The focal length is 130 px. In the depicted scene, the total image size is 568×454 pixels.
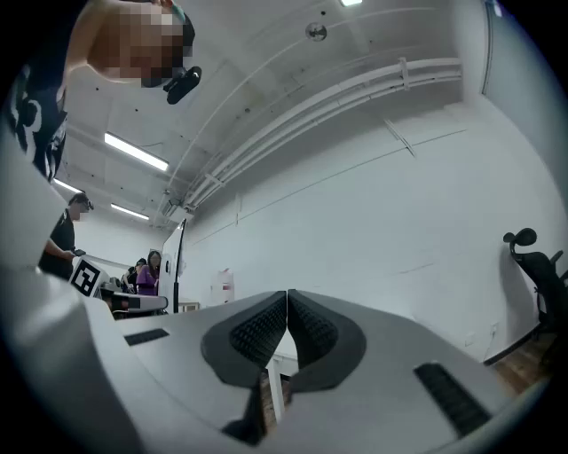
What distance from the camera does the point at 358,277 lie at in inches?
37.68

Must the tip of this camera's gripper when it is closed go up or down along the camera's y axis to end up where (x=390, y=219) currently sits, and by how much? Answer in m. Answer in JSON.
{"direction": "up", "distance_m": 0.097}

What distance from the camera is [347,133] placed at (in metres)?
1.384

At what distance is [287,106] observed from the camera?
1720mm

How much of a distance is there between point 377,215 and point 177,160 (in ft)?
11.288

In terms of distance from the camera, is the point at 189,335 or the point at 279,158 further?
the point at 279,158

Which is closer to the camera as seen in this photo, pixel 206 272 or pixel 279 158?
pixel 279 158

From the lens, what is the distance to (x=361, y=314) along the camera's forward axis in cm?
6.1

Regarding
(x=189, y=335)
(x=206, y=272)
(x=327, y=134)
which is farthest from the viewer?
(x=206, y=272)

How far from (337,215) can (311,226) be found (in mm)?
276

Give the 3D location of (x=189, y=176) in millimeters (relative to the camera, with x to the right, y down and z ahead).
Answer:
(-2263, -1127, 2653)

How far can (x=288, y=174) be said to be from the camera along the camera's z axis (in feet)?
5.678

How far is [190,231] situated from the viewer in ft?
10.983

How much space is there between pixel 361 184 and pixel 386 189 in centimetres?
23.1

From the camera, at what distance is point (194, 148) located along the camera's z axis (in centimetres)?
215.3

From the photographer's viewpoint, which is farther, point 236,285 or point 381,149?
point 236,285

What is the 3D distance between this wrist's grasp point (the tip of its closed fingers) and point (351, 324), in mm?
65

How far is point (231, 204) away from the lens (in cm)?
236.1

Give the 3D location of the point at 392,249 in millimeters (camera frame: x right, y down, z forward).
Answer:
(817, 190, 863)

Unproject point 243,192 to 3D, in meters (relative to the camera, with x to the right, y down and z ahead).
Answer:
(-0.735, -0.556, 2.232)

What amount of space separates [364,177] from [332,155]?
50.1 cm

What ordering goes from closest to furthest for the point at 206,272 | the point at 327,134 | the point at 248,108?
1. the point at 327,134
2. the point at 248,108
3. the point at 206,272

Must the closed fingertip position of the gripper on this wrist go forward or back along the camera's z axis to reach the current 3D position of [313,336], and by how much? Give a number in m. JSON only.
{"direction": "back", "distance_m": 0.037}

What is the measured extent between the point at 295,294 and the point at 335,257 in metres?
1.121

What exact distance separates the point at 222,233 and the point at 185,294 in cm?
207.7

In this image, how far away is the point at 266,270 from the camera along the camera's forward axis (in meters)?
1.489

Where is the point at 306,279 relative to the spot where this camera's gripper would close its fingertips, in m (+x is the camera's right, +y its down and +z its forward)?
(0.199, 0.461, 1.089)
